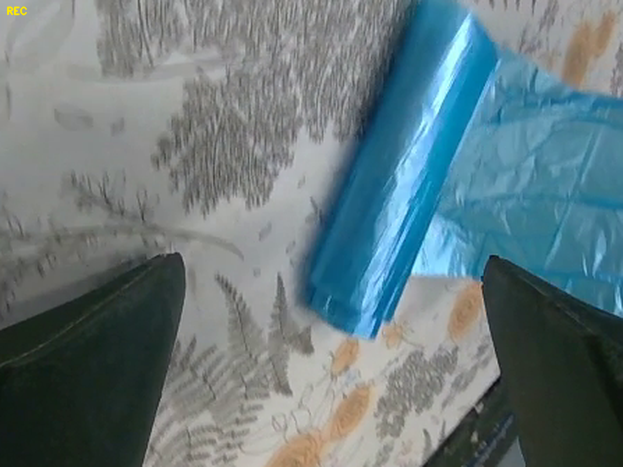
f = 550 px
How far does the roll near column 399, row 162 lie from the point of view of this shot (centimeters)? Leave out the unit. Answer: 19.7
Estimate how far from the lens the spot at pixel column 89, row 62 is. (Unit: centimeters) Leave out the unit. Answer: 12.6
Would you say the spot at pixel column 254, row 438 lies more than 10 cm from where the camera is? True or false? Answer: True
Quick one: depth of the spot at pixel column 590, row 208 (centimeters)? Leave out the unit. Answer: 22.1
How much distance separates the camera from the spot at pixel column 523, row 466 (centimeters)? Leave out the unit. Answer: 60.4
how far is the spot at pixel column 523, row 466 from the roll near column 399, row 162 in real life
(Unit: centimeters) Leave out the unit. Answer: 53.6
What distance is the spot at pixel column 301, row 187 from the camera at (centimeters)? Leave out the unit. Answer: 19.2
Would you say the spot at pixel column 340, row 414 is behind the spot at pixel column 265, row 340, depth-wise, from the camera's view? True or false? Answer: True
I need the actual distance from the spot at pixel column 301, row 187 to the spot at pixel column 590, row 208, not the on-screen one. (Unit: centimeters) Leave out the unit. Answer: 12.3
